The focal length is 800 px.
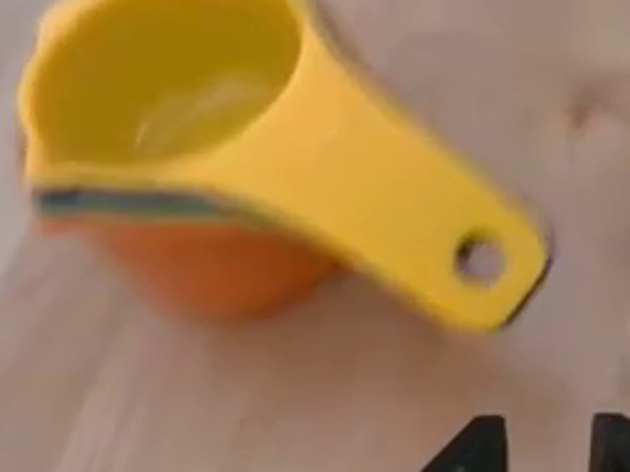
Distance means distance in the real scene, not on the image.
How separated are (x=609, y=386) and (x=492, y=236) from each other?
52mm

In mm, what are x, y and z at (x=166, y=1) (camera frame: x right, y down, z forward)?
(-36, -59, 221)

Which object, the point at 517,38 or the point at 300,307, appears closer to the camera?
the point at 300,307

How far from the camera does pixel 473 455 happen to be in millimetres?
85

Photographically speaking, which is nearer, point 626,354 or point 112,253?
point 626,354

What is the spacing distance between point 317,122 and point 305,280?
56 mm

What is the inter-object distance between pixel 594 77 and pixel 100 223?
150 mm

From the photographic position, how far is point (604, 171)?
22.4 centimetres

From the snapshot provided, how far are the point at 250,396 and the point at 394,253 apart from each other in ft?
0.228

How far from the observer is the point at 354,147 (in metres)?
0.180

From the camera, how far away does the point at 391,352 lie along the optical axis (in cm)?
21.1

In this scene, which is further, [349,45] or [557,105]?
[349,45]

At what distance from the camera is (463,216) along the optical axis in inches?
6.77

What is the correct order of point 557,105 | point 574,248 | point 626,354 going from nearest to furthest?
point 626,354, point 574,248, point 557,105

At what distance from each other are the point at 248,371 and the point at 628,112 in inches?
5.31

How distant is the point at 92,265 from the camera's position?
10.20 inches

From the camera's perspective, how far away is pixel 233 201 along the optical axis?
0.179 m

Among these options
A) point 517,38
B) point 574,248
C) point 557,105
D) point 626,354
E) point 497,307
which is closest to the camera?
point 497,307

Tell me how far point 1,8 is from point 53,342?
16.2 cm

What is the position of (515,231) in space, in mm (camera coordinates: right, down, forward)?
(43, -1, 169)

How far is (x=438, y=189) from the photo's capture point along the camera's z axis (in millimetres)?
175

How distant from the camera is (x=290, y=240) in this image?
21.0 centimetres

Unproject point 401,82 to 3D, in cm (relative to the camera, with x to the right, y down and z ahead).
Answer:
(2.9, -5.0, 26.6)
